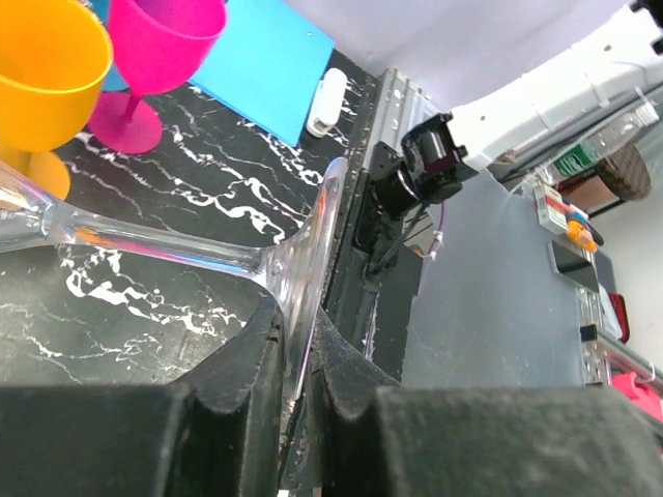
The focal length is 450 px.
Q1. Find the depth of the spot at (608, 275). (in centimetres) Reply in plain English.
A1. The depth of the spot at (608, 275) is 258.2 cm.

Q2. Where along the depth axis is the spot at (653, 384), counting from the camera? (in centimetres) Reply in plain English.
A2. The spot at (653, 384) is at a depth of 87.0 cm.

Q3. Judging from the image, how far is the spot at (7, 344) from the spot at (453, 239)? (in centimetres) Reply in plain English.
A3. The spot at (453, 239) lies at a distance from the spot at (7, 344) of about 58.5 cm.

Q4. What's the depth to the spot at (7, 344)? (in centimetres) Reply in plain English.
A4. The distance between the lens and the spot at (7, 344) is 31.4 cm.

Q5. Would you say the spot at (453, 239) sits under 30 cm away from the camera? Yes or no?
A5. no

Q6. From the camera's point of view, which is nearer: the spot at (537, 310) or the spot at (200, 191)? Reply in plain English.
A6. Between the spot at (200, 191) and the spot at (537, 310), the nearer to the camera turns out to be the spot at (200, 191).

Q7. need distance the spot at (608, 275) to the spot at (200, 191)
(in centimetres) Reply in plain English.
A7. Going straight from the spot at (608, 275) to the spot at (200, 191) covers 270.7 cm.

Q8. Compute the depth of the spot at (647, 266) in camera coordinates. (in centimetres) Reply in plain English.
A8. The camera sees the spot at (647, 266) at a depth of 247.0 cm.

